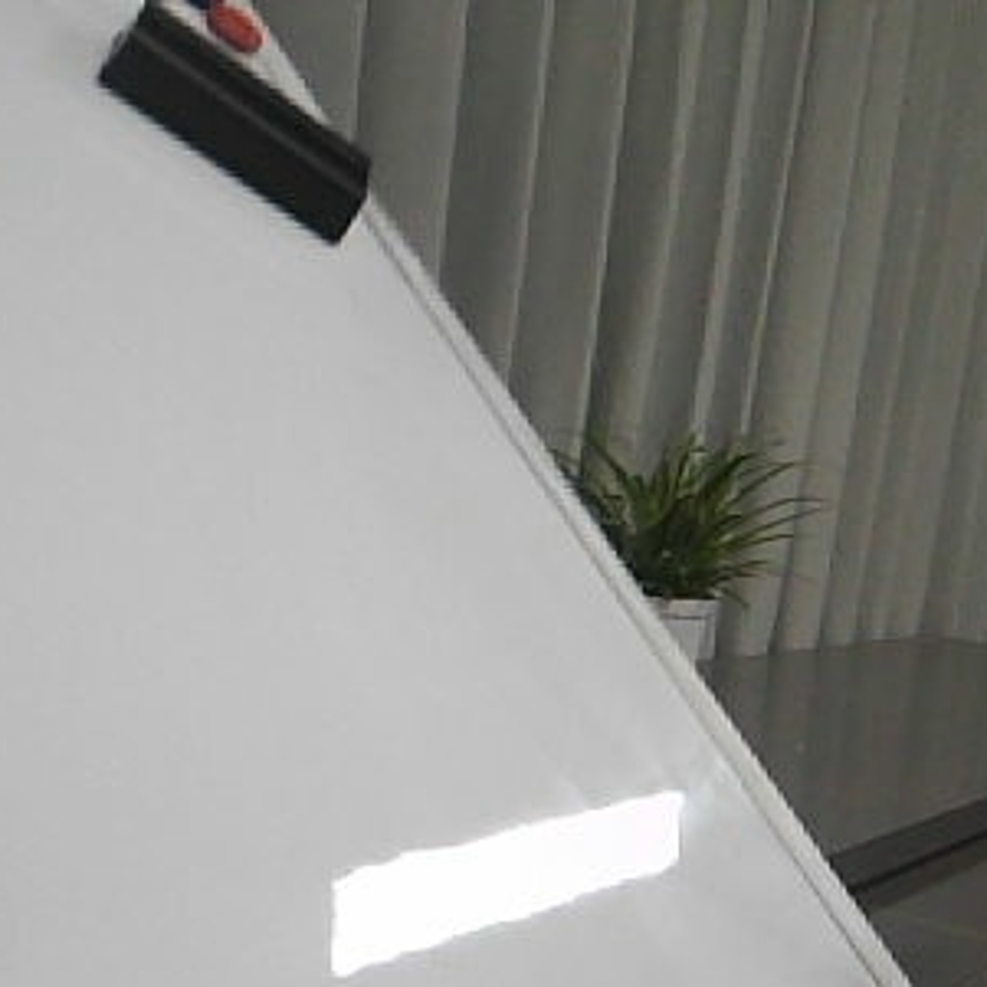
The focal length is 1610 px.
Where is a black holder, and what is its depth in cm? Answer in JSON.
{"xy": [234, 113], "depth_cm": 71.1}
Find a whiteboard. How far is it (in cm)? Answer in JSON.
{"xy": [37, 657], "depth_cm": 47.2}
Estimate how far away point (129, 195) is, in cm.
64.4
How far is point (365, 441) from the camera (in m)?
0.668
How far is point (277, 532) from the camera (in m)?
0.588
